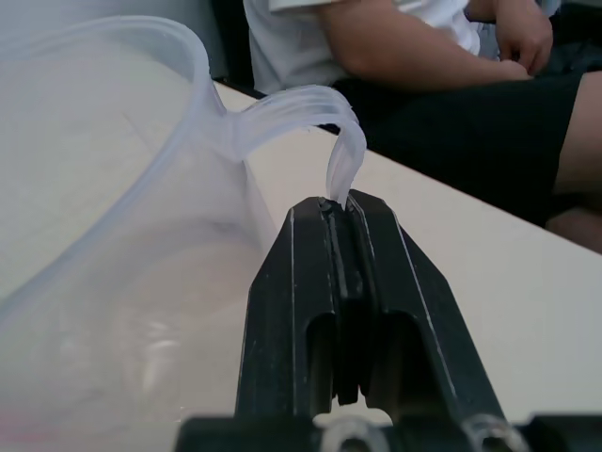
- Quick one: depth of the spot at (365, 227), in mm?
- 68 mm
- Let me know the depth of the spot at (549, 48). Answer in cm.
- 60.0 cm
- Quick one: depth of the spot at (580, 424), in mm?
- 53 mm
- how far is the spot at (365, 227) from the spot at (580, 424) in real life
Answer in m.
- 0.043 m
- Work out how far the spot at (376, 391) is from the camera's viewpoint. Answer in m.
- 0.064 m
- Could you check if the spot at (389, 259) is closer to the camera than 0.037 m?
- no
